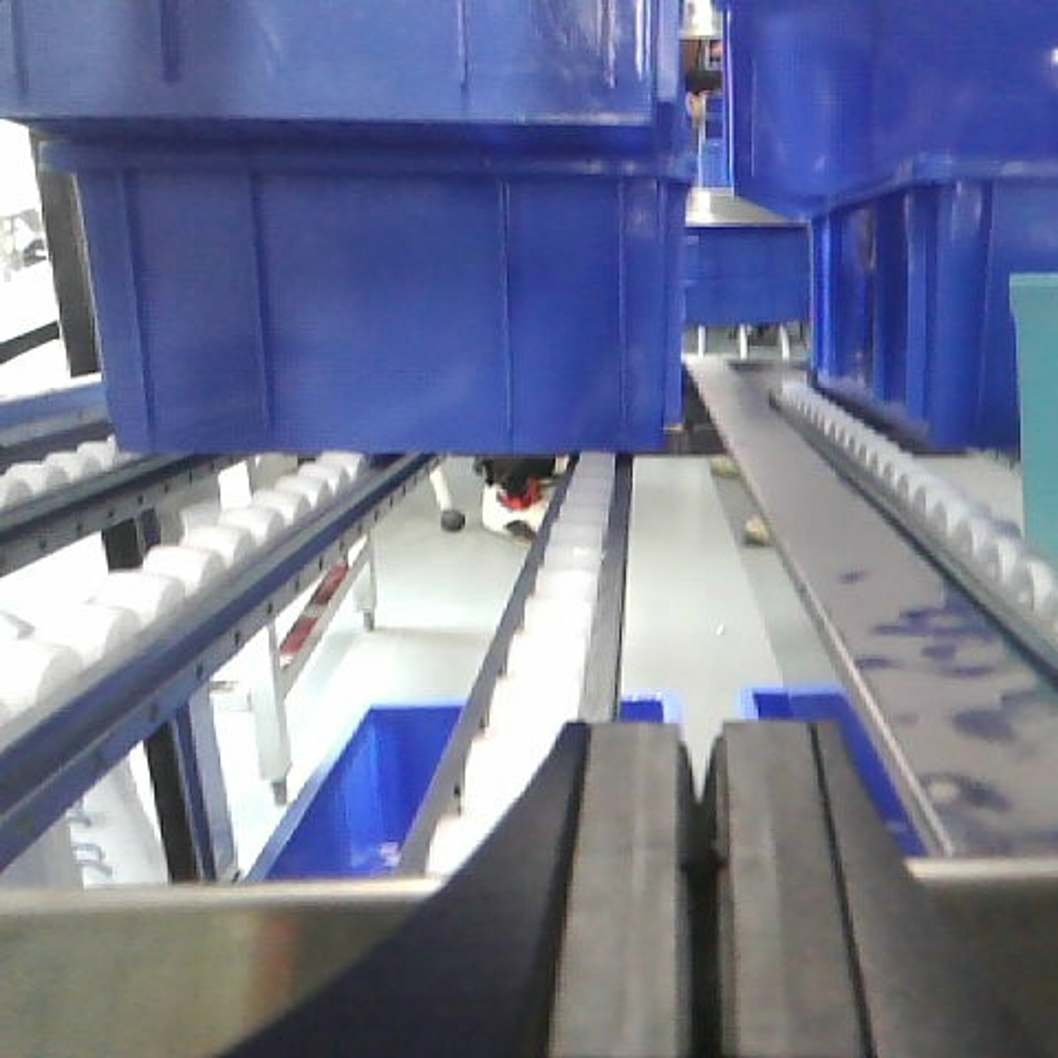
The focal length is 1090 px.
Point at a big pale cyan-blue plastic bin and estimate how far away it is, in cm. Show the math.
Position in the image: (300, 298)
Endpoints: (96, 296), (680, 303)
Apparent size = sqrt((680 - 96)^2 + (303 - 296)^2) = 584 px
Real size ≈ 31.9 cm
Depth = focal length * real size / apparent size = 1090 * 31.9 / 584 = 59.5 cm
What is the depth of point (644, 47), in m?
0.524
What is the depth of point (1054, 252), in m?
0.612
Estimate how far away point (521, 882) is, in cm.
8.4
